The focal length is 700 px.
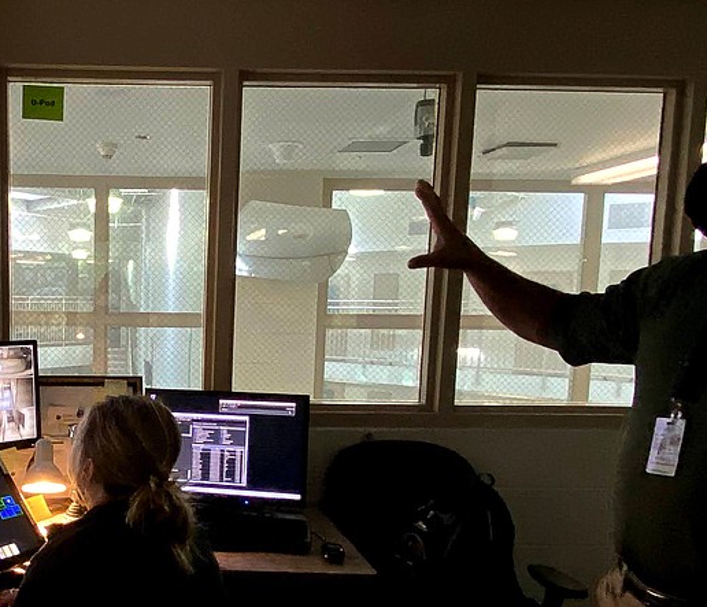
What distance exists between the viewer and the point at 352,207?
307 centimetres

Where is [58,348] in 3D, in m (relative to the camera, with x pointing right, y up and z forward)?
(-1.26, -0.20, 2.86)

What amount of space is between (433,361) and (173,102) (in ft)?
4.98

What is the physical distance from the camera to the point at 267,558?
218 cm

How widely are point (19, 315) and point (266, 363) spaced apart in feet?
3.45

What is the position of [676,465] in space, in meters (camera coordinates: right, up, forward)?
(0.61, -0.32, 1.41)

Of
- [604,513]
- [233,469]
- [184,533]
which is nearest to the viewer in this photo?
[184,533]

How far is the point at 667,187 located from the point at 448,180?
3.03ft

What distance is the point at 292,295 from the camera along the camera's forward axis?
3.02 meters

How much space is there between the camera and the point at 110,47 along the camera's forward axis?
267 centimetres

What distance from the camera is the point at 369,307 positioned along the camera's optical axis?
308cm

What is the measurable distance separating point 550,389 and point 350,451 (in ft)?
3.09

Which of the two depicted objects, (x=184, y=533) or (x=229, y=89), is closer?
(x=184, y=533)

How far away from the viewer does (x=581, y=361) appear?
181cm

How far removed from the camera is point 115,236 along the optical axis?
2925mm

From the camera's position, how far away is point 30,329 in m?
2.83

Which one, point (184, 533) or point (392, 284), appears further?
point (392, 284)

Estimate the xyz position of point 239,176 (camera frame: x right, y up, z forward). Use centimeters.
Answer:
(-48, 50, 284)

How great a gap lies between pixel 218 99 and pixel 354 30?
0.59 meters

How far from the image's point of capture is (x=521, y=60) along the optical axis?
115 inches

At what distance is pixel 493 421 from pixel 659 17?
1718 mm

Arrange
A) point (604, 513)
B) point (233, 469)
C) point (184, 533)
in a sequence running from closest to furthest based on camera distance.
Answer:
point (184, 533) < point (233, 469) < point (604, 513)

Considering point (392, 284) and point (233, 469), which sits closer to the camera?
point (233, 469)
